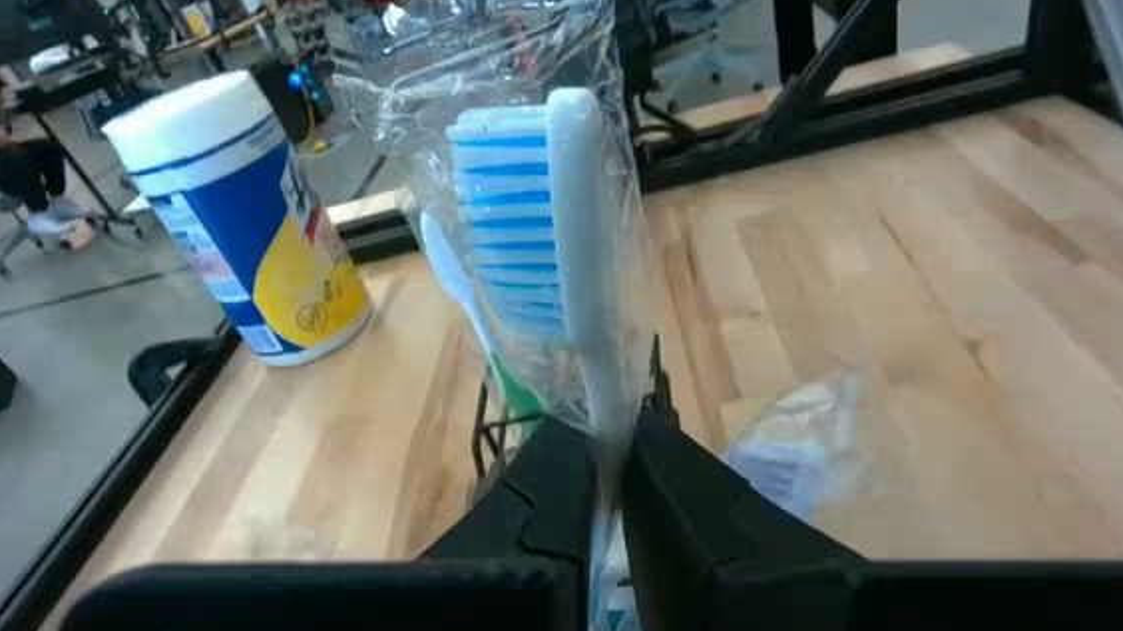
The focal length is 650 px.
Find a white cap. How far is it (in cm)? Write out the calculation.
Position in the image: (200, 114)
Edge pixels: (121, 154), (258, 85)
Apparent span = √((258 - 121)² + (154 - 85)²) = 153 px
True span ≈ 10.6 cm
Depth = focal length × true span / apparent span = 650 × 10.6 / 153 = 45.0 cm
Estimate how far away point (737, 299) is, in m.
0.470
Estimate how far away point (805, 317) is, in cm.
43.3
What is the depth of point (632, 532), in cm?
8.7
